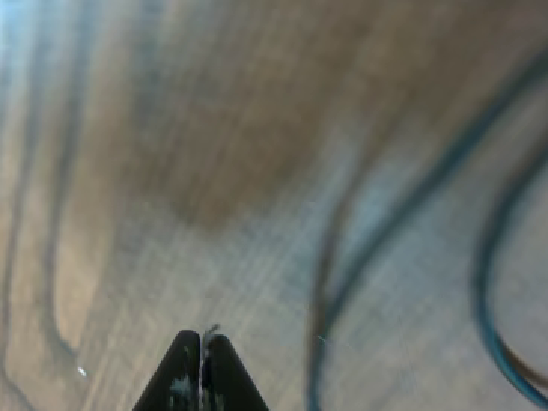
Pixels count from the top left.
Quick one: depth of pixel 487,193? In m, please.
0.114 m
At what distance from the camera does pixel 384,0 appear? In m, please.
0.093 m
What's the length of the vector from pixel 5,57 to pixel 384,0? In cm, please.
7.9 cm
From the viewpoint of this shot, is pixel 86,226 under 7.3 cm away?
nope
